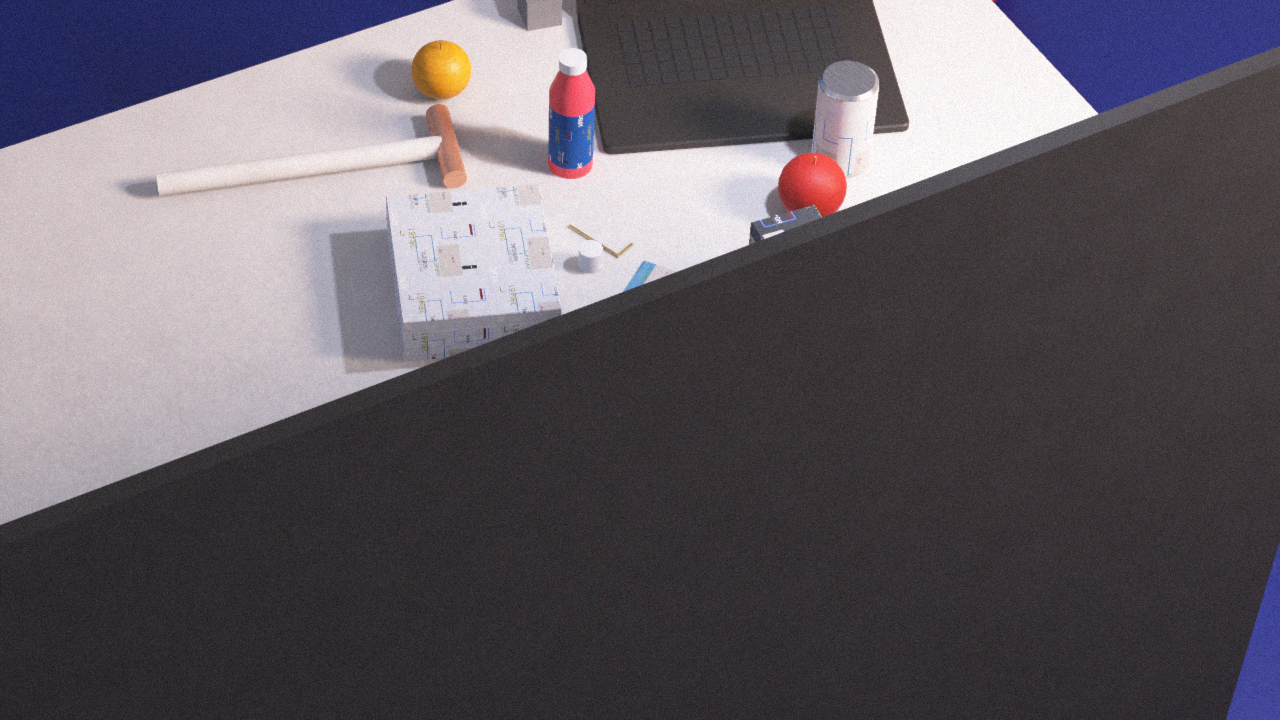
What depth does the camera see the bottle seen at 571,117 at?
=> 3.24 metres.
Need depth of the box seen at 469,267 from the camera.
=> 3.13 metres.
What depth does the camera see the cylinder seen at 590,256 at?
=> 3.20 metres.
The can seen at 846,115 is how far from the camera?
=> 3.25 metres.
Give me the range from the camera to the spot at 402,562.
=> 2.59 metres.
